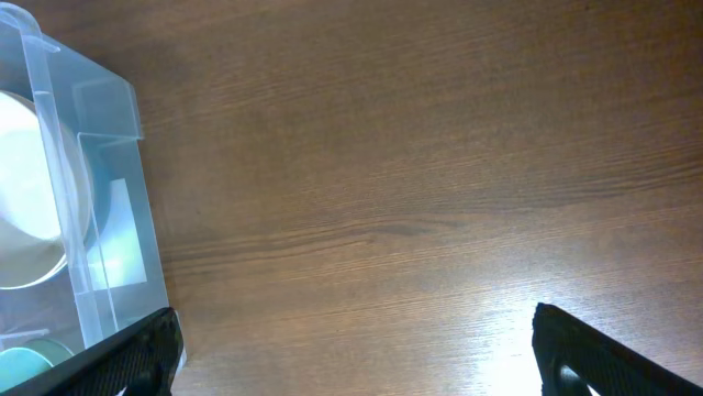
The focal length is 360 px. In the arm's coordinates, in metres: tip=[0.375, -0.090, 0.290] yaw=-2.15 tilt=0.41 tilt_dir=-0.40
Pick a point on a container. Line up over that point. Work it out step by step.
Container: at (93, 293)
Going straight down, the gripper lands at: (370, 222)
Error right in the image ≈ -0.223 m
Error up in the image ≈ -0.049 m
Image right, in the arm's axes = (cos(yaw), sin(yaw)) = (cos(-2.15), sin(-2.15)) = (-0.547, -0.837)
Image up, in the arm's axes = (-sin(yaw), cos(yaw)) = (0.837, -0.547)
Move = error right × image right + error up × image up = -0.223 × (-0.547, -0.837) + (-0.049) × (0.837, -0.547) = (0.081, 0.213) m
Goal = tip + move = (0.375, -0.090) + (0.081, 0.213) = (0.456, 0.123) m
Length of the move = √(0.081² + 0.213²) = 0.228 m
Already lined up (within 0.02 m)? 0.228 ≥ 0.02, so no
